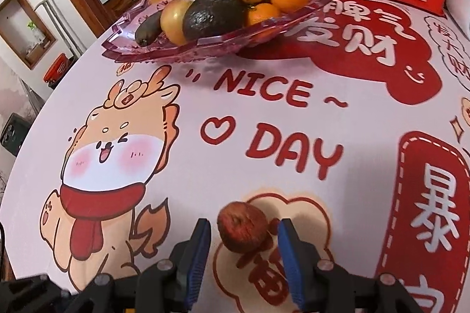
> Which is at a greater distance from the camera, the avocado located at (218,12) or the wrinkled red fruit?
the avocado
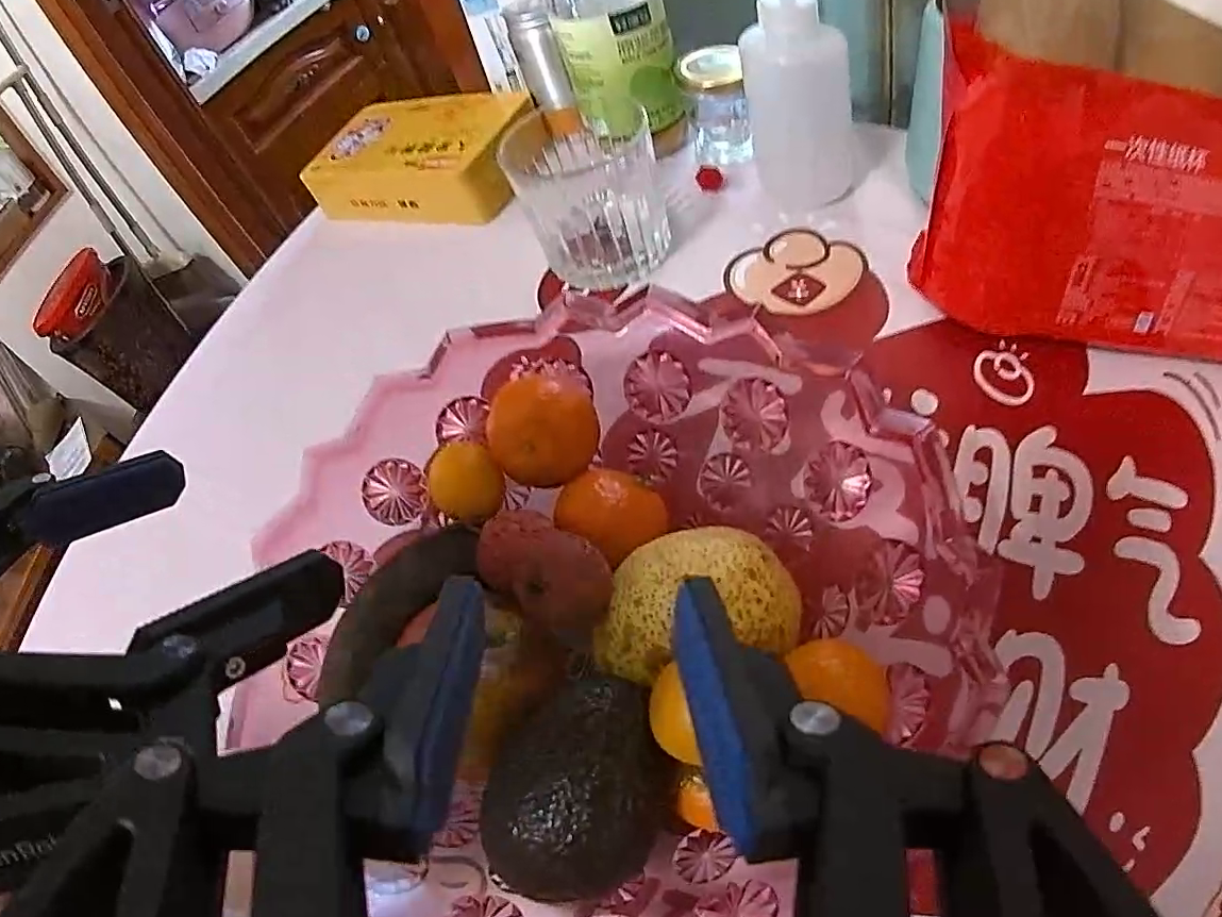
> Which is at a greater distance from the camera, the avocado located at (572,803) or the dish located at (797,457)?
the dish
